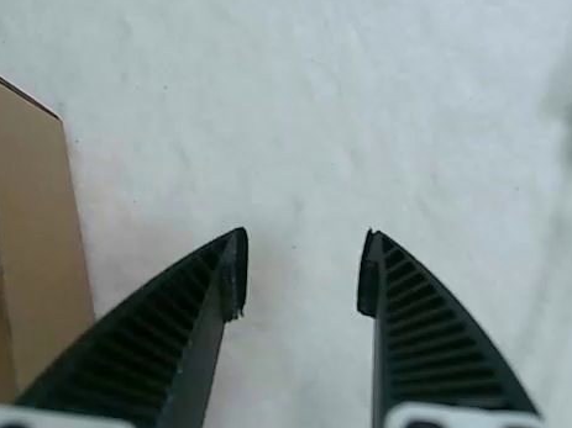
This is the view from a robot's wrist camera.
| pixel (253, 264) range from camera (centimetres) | 18.2 |
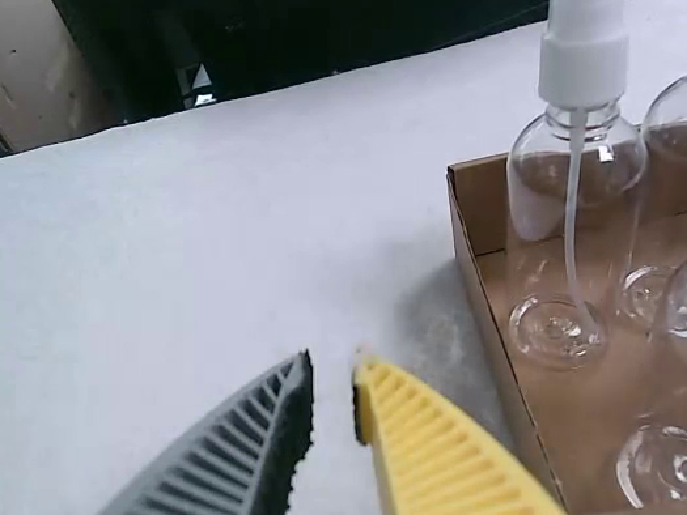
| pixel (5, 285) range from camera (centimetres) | 42.4 |
